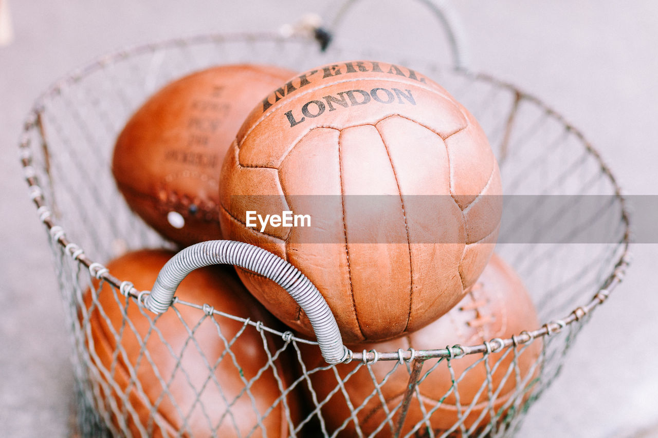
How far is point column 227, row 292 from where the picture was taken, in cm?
Around 72.4 cm.
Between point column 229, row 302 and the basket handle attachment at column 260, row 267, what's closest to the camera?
That's the basket handle attachment at column 260, row 267.
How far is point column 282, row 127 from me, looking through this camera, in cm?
Roughly 60.0 cm.
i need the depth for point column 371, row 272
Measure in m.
Close to 0.579 m.
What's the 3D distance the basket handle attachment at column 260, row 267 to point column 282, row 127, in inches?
4.7 in or so.
